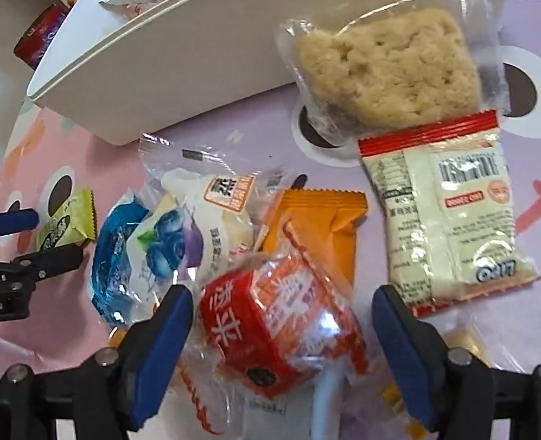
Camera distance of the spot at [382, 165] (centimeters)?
13.7cm

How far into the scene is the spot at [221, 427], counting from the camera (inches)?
4.3in

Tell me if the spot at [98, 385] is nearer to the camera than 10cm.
yes

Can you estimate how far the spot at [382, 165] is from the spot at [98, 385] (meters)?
0.132m

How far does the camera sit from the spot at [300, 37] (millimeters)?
131mm

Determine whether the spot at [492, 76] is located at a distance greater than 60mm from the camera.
yes

